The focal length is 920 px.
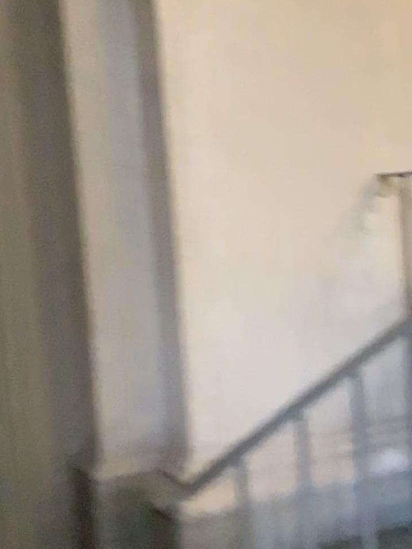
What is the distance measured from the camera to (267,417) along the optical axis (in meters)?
2.50

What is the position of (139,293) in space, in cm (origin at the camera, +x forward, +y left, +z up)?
(247, 18, -5)

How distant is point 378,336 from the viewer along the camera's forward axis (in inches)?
103

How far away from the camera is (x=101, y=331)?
252cm

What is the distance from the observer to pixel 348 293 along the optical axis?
259cm

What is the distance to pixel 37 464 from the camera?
8.49 ft

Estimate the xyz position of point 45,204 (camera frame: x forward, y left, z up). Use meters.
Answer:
(2.60, 0.44, 0.20)

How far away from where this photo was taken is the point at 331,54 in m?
2.54

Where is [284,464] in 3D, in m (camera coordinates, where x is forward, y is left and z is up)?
(2.49, -0.22, -0.52)

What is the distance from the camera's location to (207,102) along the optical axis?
2.40 m

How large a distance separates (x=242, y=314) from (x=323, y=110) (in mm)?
617

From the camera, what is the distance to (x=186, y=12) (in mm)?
2353

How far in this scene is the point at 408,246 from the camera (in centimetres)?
272
